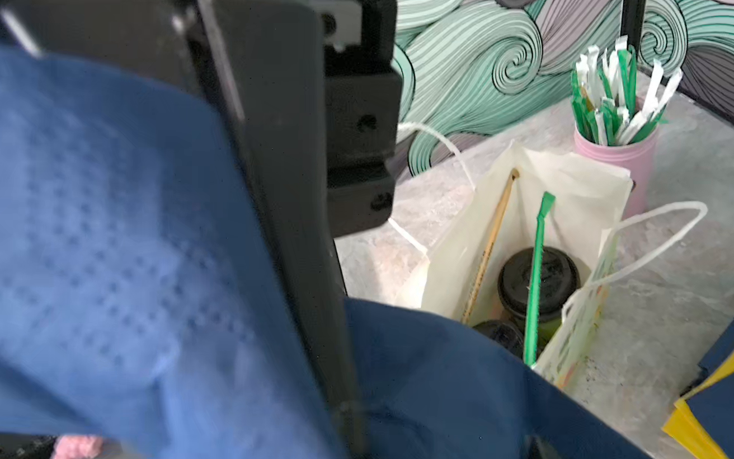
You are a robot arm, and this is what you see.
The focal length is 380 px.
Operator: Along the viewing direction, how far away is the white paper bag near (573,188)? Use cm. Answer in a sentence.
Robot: The distance between the lens and the white paper bag near (573,188) is 32.9 centimeters.
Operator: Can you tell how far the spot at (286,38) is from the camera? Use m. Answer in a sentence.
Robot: In camera coordinates, the spot at (286,38) has a depth of 0.072 meters.
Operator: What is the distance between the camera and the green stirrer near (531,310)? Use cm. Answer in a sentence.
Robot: In this image, the depth of the green stirrer near (531,310) is roughly 33.0 centimeters.
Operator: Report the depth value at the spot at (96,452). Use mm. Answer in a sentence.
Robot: The distance between the lens and the spot at (96,452) is 682 millimeters.
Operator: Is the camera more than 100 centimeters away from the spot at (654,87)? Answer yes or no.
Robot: No.
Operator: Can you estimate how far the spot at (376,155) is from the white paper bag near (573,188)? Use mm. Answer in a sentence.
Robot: Taking depth into account, the white paper bag near (573,188) and the spot at (376,155) are 279 millimeters apart.
